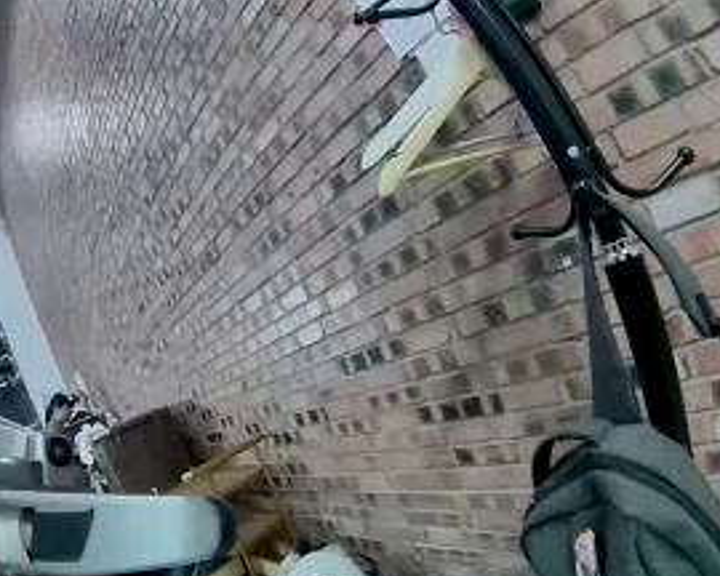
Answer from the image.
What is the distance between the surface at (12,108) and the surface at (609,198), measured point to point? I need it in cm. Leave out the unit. 490
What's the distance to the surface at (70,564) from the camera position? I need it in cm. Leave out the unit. 10
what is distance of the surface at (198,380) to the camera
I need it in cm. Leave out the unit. 174
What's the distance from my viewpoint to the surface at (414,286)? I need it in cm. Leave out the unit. 94
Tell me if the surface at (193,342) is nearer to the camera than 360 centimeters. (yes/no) yes
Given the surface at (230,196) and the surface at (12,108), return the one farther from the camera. surface at (12,108)
